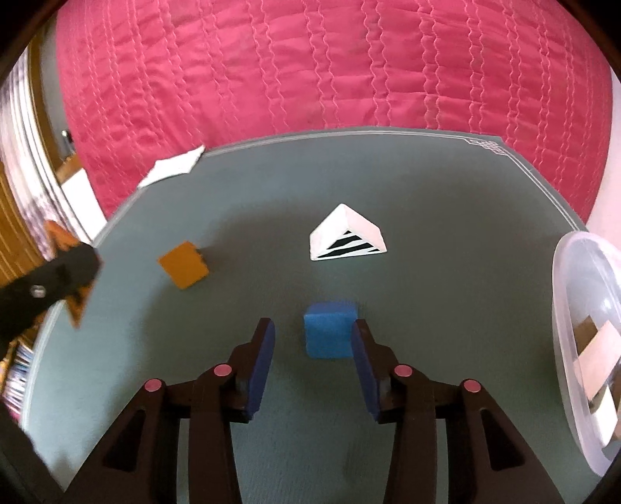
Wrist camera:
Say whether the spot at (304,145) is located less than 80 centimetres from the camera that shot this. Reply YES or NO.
YES
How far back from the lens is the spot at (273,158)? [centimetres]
~34.0 centimetres
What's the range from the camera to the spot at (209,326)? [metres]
~0.157 metres
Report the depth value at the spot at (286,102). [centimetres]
~38.0 centimetres
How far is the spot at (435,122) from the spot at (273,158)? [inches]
~12.5 inches
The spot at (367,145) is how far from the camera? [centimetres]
~33.1 centimetres
